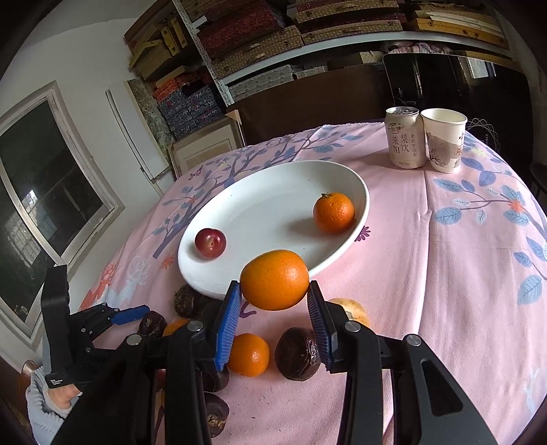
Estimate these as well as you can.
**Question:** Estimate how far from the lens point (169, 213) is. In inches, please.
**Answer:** 19.0 inches

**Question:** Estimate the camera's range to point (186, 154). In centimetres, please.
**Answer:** 133.5 centimetres

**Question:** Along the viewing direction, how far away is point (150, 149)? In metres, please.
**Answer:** 1.283 metres

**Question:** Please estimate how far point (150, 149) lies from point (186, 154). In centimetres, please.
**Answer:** 30.9 centimetres

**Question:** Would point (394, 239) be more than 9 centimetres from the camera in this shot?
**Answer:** yes

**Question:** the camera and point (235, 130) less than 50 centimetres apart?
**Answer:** no

